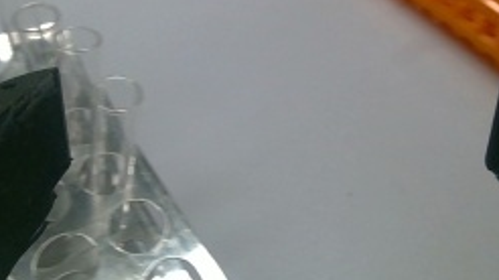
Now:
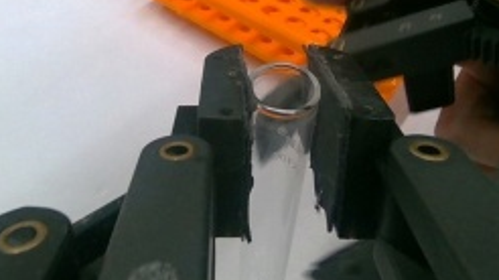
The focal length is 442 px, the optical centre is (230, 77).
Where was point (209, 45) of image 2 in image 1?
[425, 25]
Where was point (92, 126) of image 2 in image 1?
[327, 71]
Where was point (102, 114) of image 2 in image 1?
[334, 63]
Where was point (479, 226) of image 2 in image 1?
on the gripper
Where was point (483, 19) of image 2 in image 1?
out of view
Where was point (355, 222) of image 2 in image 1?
on the gripper
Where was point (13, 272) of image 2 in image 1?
on the gripper
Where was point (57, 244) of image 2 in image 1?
on the gripper
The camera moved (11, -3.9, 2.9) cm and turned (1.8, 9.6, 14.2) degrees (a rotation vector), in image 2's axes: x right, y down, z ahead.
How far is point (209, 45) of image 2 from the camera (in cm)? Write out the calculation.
In image 1: (425, 25)
Lens distortion: small
Without the rotation = (425, 25) rotated by (-1.8, -9.6, -14.2) degrees = (326, 7)
Parallax in x = 326 - 209 = 117 px
Pixels from centre = 326 - 230 = 96 px
Depth = (focal length * move right - pixels from centre * move ahead) / parallax = (442 * 11 - 96 * 2.9) / 117 = (4862 - 278.4) / 117 = 4583.6 / 117 = 39.2 cm
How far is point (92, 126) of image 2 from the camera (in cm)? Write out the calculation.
In image 1: (327, 71)
Lens distortion: small
Without the rotation = (327, 71) rotated by (-1.8, -9.6, -14.2) degrees = (250, 71)
Parallax in x = 250 - 92 = 158 px
Pixels from centre = 250 - 230 = 20 px
Depth = (focal length * move right - pixels from centre * move ahead) / parallax = (442 * 11 - 20 * 2.9) / 158 = (4862 - 58) / 158 = 4804 / 158 = 30.4 cm
